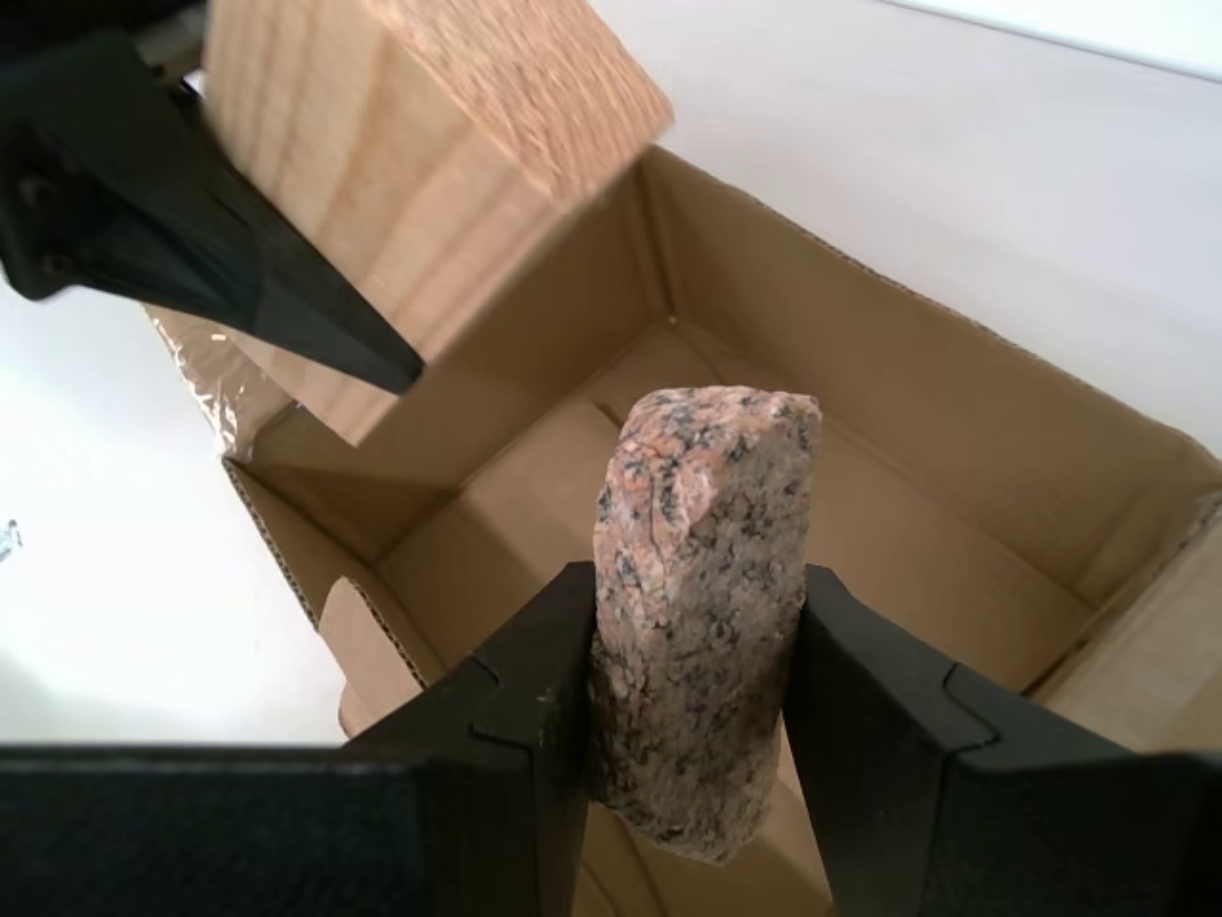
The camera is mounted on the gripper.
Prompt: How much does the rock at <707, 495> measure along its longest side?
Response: 56 mm

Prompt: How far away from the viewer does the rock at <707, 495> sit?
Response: 76 mm

